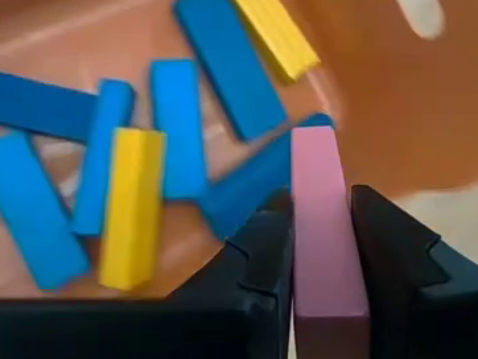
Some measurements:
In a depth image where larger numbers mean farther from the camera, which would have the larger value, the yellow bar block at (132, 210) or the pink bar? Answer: the yellow bar block
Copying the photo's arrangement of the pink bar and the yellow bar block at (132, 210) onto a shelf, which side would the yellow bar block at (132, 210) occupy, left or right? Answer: left
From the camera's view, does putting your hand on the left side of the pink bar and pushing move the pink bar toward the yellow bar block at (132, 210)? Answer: no
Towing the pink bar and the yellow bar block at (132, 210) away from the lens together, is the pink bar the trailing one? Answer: yes
